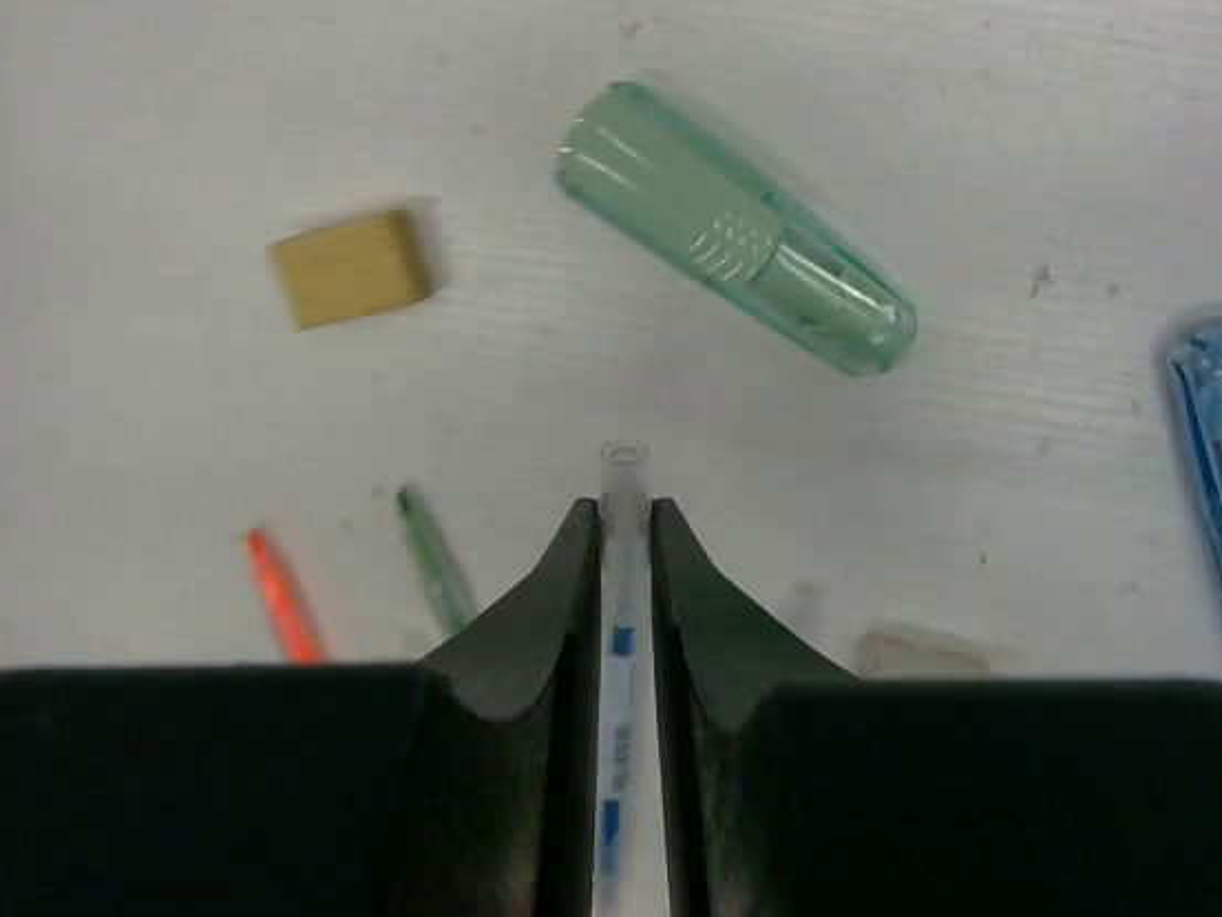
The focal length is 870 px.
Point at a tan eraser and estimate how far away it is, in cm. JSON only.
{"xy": [354, 266], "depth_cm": 20.0}
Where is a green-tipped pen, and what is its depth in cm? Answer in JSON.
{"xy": [432, 560], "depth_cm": 23.4}
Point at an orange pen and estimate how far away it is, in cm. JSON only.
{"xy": [281, 597], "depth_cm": 24.8}
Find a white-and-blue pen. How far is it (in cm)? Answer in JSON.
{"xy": [619, 741], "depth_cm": 23.8}
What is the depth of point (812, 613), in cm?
22.0
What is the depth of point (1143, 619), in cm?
20.3
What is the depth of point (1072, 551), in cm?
20.1
